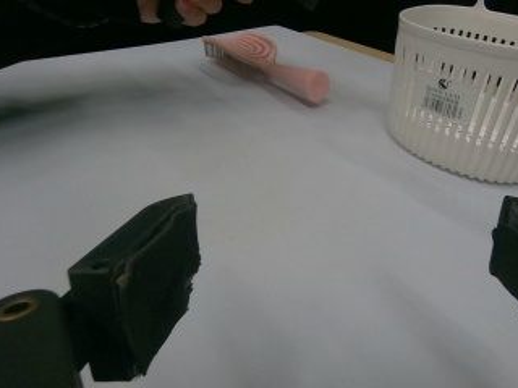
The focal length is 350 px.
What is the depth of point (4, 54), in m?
0.31
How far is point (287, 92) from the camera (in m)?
0.41
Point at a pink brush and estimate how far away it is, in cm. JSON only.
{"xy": [243, 52], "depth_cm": 43.5}
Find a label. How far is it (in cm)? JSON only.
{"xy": [449, 96], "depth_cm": 24.9}
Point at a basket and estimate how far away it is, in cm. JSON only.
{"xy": [502, 76], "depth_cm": 22.2}
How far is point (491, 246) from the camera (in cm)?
21.7
